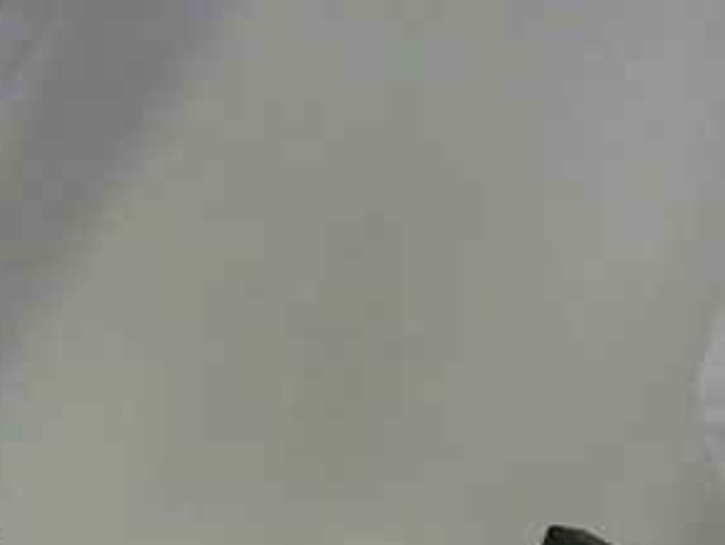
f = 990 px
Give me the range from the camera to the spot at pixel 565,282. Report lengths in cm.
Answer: 42.9
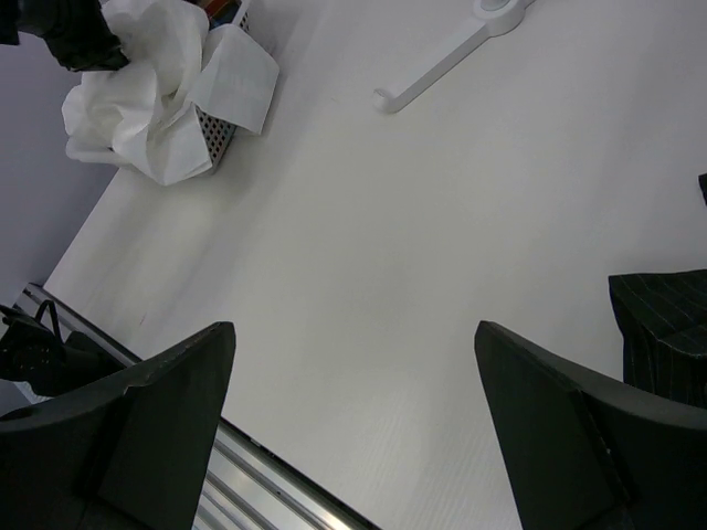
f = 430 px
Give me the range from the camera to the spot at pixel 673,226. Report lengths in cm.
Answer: 35.8
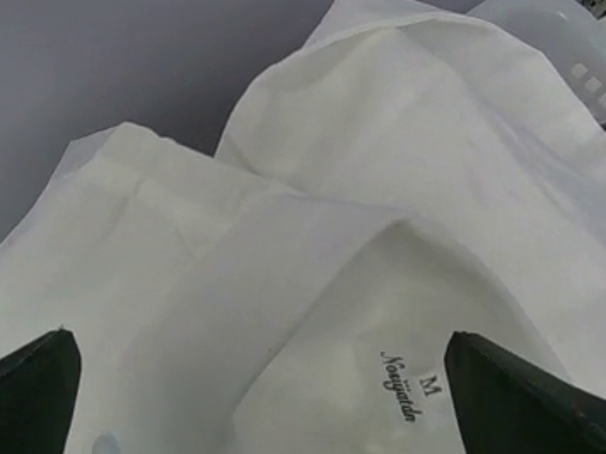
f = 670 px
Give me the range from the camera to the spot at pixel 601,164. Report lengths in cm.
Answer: 25.6
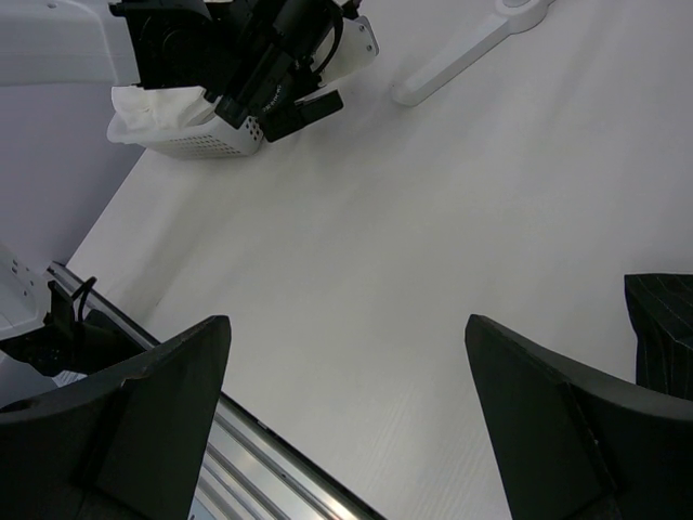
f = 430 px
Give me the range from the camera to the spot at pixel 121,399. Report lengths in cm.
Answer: 8.1
